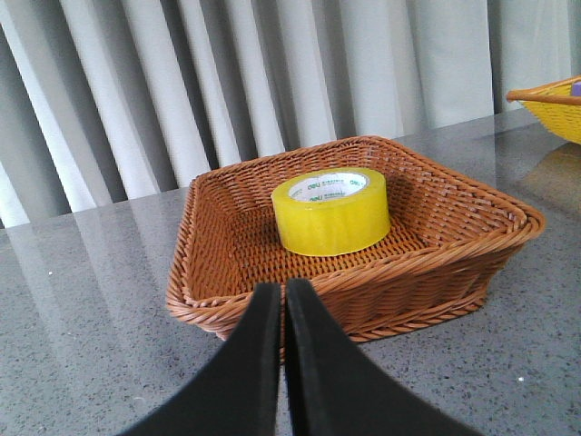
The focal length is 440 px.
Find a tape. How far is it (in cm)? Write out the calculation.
Position in the image: (329, 211)
Edges: (276, 221), (387, 202)
Size in the image = √((387 − 276)² + (221 − 202)²) = 113 px
Real size ≈ 10.3 cm
Depth = focal length × real size ÷ size in the image = 440 × 10.3 ÷ 113 = 40.1 cm
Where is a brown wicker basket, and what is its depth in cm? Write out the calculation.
Position in the image: (457, 229)
Edges: (178, 235), (525, 242)
Size in the image = √((525 − 178)² + (242 − 235)²) = 347 px
Real size ≈ 24.5 cm
Depth = focal length × real size ÷ size in the image = 440 × 24.5 ÷ 347 = 31.1 cm
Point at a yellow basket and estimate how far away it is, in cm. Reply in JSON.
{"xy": [549, 102], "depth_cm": 53.7}
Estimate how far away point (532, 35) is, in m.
0.728
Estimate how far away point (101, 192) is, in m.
0.697
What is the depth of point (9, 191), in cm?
67.3
